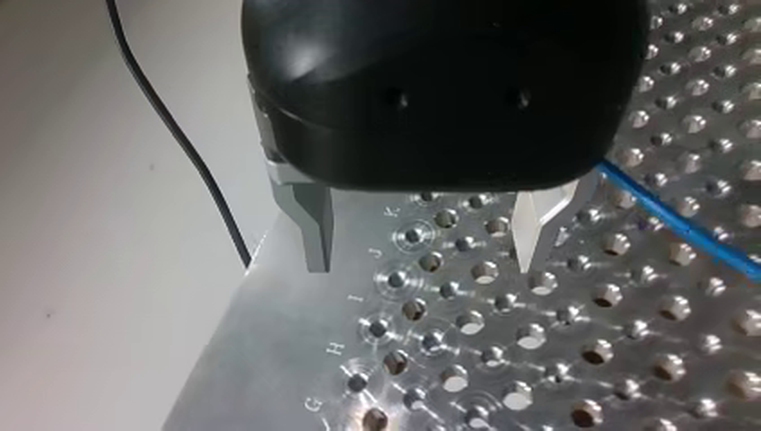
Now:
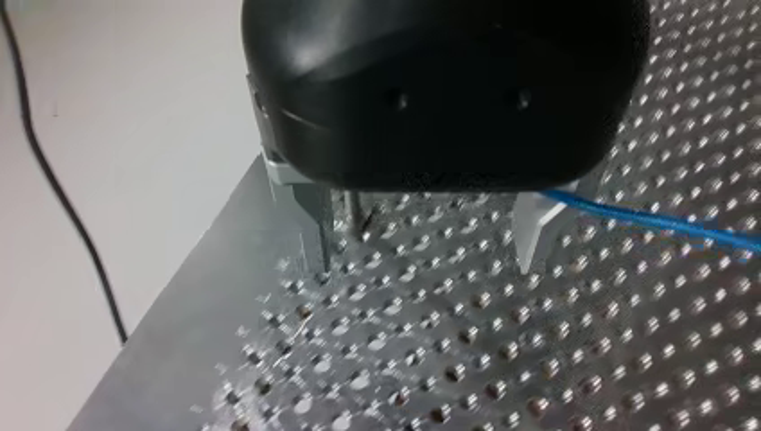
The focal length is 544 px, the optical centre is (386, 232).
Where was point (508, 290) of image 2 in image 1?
[725, 105]
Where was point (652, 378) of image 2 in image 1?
out of view
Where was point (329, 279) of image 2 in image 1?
hidden
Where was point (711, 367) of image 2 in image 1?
out of view
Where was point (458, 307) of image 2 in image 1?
[662, 138]
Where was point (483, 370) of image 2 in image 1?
[723, 200]
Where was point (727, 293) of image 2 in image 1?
out of view
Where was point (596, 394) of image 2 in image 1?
out of view
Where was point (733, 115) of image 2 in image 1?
out of view
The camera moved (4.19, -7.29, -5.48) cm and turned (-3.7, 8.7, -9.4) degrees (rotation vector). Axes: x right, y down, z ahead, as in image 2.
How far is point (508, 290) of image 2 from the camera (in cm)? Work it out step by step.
Match in image 1: (725, 105)
Lens distortion: small
Corrected for the turn = (725, 105) rotated by (3.7, -8.7, 9.4) degrees = (641, 126)
Disparity in y = 126 - 290 = -164 px
Pixels from centre = 126 - 232 = -106 px
Depth = (focal length * move down - pixels from centre * move ahead) / disparity = (544 * (-7.29) - (-106) * (-5.48)) / (-164) = (-3965.76 - 580.88) / (-164) = -4546.64 / (-164) = 27.7 cm
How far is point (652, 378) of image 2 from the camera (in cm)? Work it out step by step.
Match in image 1: out of view, so can't triangulate
Estimated depth ~ 25.8 cm
